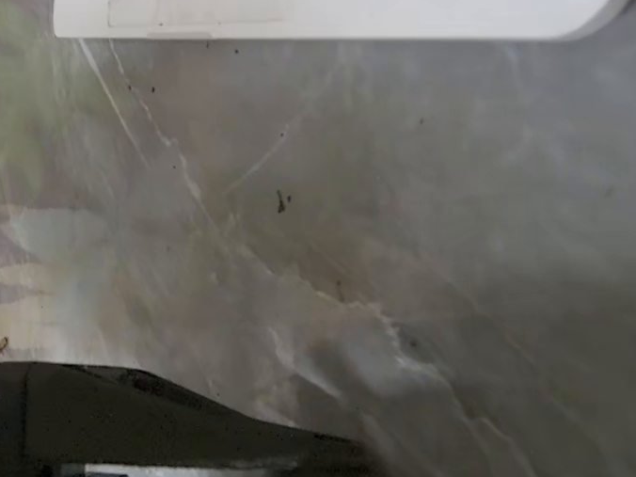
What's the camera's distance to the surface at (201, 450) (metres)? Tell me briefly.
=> Around 0.140 meters.
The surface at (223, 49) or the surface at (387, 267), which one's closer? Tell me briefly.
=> The surface at (387, 267).
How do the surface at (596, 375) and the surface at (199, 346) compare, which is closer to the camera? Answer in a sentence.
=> It's the surface at (596, 375).
